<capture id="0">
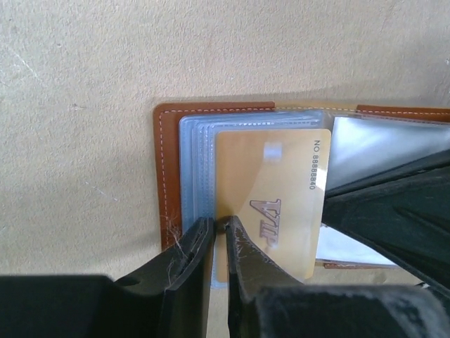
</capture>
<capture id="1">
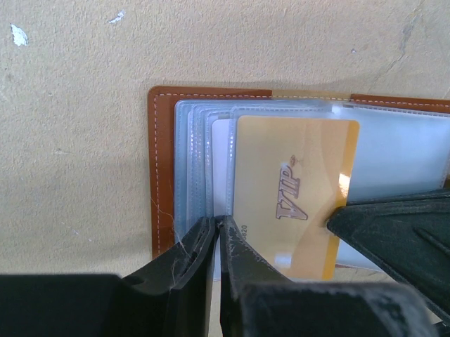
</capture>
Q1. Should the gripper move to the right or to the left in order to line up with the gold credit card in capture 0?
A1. Right.

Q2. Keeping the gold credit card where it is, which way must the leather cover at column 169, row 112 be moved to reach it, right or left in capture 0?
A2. Right.

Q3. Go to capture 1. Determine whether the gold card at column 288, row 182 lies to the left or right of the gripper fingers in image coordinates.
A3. Right.

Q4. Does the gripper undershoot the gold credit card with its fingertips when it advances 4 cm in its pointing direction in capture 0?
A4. No.

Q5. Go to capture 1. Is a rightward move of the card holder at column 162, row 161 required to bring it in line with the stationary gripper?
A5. Yes.

